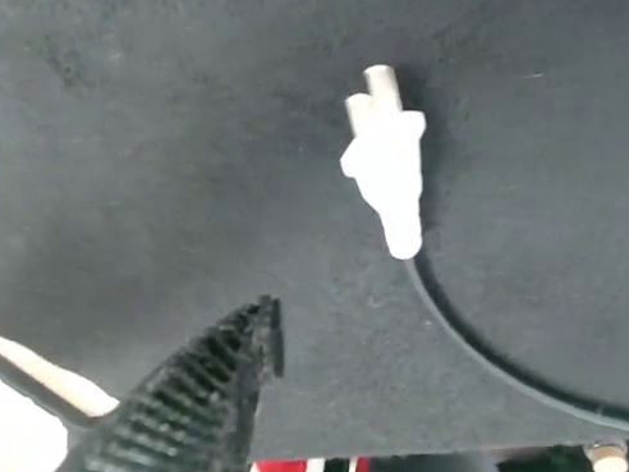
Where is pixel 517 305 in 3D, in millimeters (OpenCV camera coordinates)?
(60, 20, 171)

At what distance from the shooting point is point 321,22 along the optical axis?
139 millimetres

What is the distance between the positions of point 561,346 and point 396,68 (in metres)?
0.10

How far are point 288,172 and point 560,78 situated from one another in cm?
7.3

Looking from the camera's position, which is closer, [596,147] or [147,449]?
[147,449]

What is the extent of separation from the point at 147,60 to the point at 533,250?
0.12m

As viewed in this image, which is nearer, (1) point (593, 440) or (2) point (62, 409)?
(1) point (593, 440)

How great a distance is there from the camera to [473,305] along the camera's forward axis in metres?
0.17

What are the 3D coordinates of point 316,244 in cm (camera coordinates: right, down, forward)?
(0.1, 0.3, 17.3)

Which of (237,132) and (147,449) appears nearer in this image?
(147,449)

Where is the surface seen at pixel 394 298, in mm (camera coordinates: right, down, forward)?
(25, 19, 178)

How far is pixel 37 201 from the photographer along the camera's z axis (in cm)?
18.4

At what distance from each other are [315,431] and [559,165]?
5.11 inches

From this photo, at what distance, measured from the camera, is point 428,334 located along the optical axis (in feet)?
0.60

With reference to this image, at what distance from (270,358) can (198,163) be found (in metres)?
0.07

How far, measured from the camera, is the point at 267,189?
0.545 feet

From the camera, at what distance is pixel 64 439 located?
0.795 feet

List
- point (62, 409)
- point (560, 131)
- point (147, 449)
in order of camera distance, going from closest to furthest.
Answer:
point (147, 449), point (560, 131), point (62, 409)

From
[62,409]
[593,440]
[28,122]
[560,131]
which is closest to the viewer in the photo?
[560,131]

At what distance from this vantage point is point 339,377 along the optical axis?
0.656 feet

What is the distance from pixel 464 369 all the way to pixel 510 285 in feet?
0.12

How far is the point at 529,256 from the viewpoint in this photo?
162mm

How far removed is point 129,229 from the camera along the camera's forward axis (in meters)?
0.18
